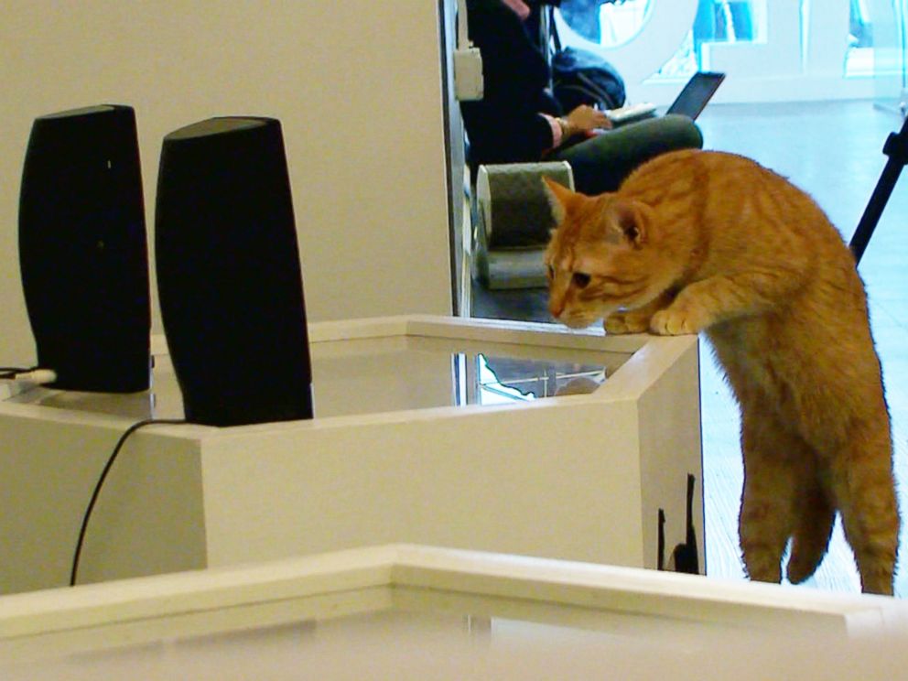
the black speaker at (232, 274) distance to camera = 1.43 metres
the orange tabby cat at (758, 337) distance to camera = 1.99 metres
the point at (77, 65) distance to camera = 2.30 metres
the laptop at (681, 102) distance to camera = 4.49 metres
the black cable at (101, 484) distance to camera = 1.45 metres
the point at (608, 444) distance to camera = 1.45 metres
